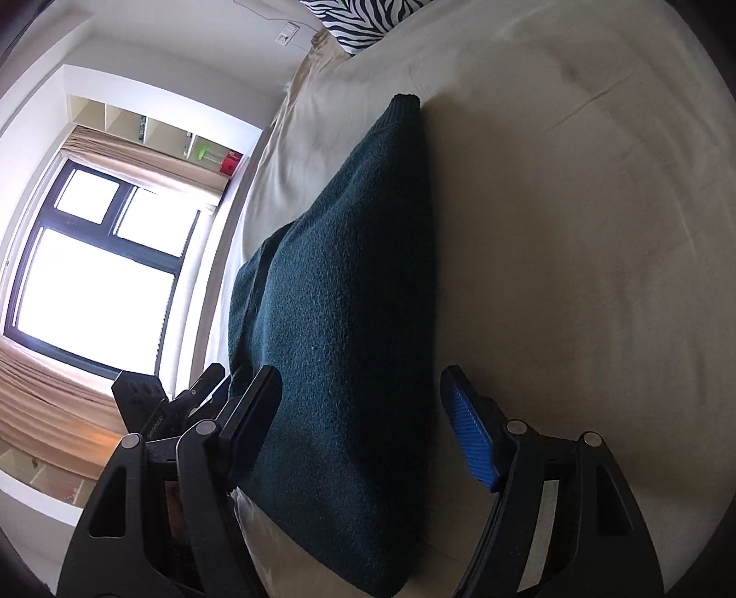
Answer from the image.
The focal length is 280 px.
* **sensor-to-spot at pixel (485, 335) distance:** 100 mm.
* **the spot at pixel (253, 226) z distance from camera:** 416 mm.
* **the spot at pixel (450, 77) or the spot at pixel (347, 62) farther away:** The spot at pixel (347, 62).
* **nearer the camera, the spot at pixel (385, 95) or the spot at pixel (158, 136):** The spot at pixel (385, 95).
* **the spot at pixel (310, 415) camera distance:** 137 mm.
